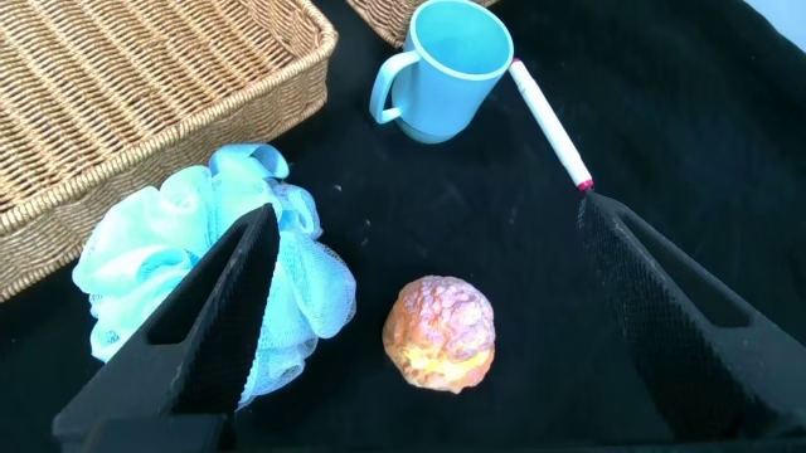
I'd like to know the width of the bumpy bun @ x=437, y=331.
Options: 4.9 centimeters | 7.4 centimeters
7.4 centimeters
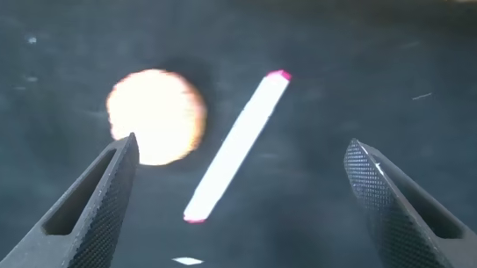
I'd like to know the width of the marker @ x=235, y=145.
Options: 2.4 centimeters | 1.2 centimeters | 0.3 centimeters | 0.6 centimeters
2.4 centimeters
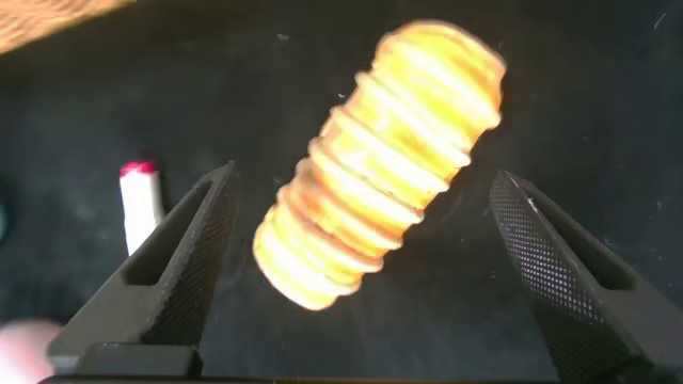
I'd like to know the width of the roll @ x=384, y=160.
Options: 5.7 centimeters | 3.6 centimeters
5.7 centimeters
